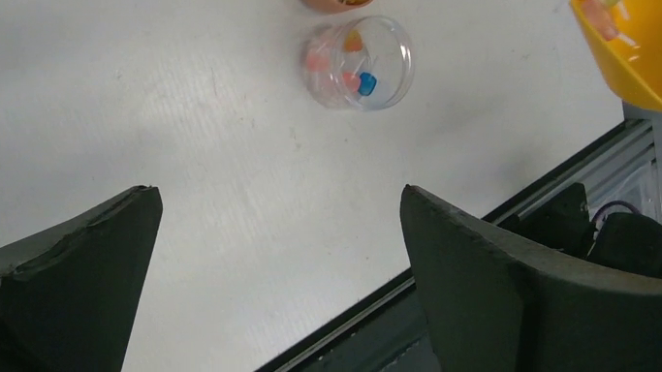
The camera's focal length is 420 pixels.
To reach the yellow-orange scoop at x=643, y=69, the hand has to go right.
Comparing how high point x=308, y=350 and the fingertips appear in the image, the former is lower.
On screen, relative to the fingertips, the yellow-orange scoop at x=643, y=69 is higher.
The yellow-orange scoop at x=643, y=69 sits 8.9 inches from the camera.
